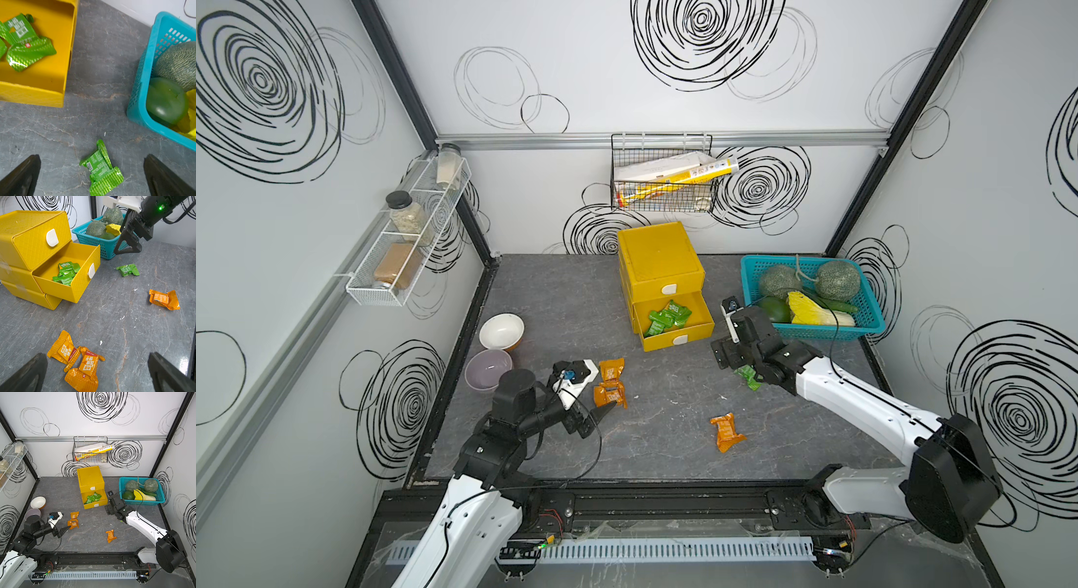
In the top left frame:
Question: Lateral shift needed to align the end effector with the loose green cookie at (102,171)?
Answer: right 19 millimeters

Question: how far away is the loose green cookie at (102,171) from the camera in this shot
Answer: about 210 millimeters

